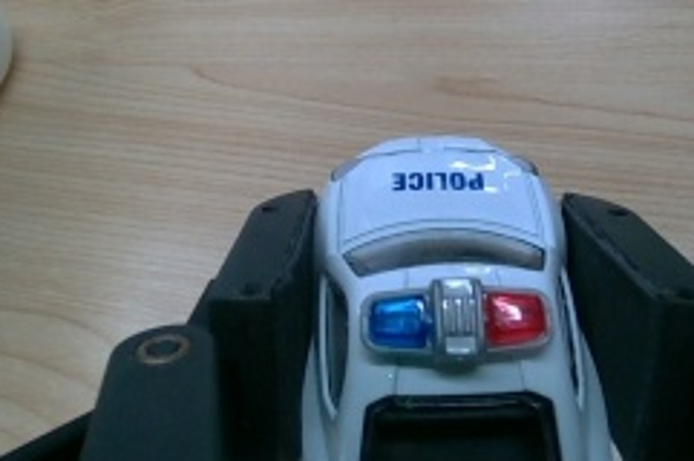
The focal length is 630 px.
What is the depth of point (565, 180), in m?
0.186
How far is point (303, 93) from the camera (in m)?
0.217
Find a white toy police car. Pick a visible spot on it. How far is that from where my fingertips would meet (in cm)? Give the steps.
Where the fingertips would meet: pixel (434, 243), depth ≈ 11.2 cm
White toy police car: pixel (456, 436), depth ≈ 7.7 cm
Ahead = object depth - fingertip depth = 7.7 - 11.2 = -3.5 cm
Right of the fingertips ≈ 0.0 cm
Down from the fingertips ≈ 2.2 cm
Total distance = √(ahead² + right² + down²) = √((-3.5)² + 0.0² + 2.2²) = 4.1 cm
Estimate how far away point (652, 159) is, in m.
0.186
